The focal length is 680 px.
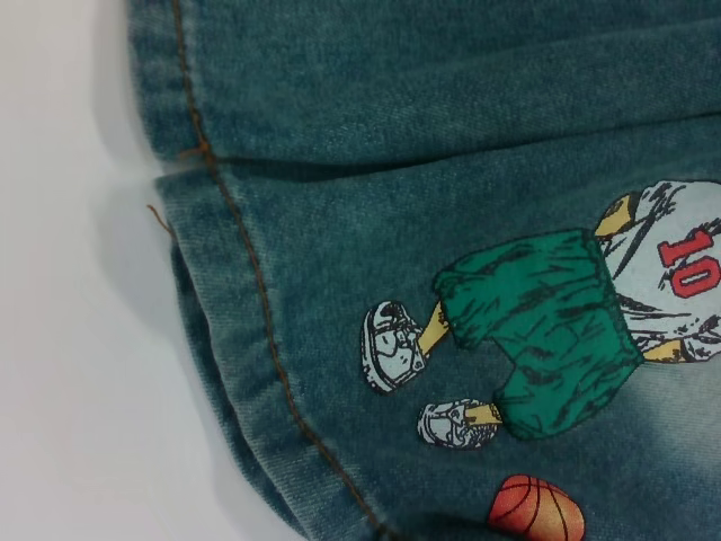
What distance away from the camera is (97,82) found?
0.619 feet

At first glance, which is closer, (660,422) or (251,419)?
(251,419)

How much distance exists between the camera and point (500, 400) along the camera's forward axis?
20.9 cm

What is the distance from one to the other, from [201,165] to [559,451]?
137 mm

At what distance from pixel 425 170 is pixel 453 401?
0.228 ft

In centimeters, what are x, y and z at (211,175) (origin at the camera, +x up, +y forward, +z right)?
(2.6, 18.3, -3.8)

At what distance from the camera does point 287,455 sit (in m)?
0.193

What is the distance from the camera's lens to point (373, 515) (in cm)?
19.8

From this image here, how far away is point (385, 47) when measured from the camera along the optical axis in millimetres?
205

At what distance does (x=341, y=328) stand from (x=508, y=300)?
0.176 feet

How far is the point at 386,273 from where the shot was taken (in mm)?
201

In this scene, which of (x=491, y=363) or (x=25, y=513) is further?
(x=491, y=363)

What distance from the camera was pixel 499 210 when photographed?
204 millimetres

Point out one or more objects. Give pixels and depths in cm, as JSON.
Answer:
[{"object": "printed player", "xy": [541, 337], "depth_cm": 21.4}]

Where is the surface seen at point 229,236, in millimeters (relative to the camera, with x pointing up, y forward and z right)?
(10, 177, -32)

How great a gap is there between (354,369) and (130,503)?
70mm

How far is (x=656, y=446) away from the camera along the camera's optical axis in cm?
22.1
